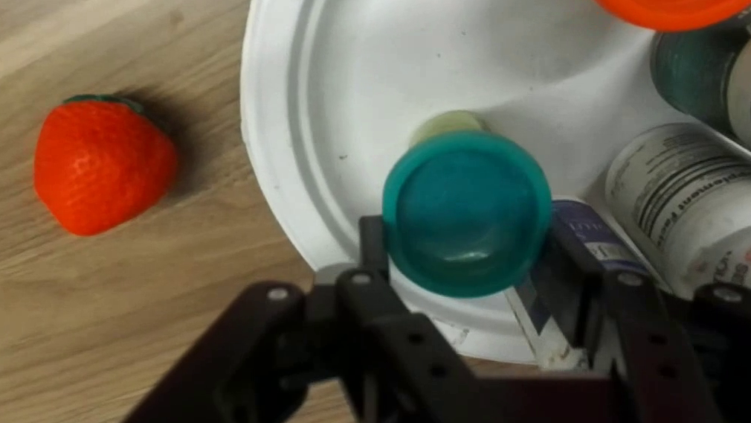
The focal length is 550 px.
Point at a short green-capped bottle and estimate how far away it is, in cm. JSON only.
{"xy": [468, 214], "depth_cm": 16.0}
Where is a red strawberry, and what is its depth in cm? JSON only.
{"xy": [104, 161], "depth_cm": 17.7}
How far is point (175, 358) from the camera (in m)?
0.26
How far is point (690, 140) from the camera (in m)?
0.18
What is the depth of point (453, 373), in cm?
8.8
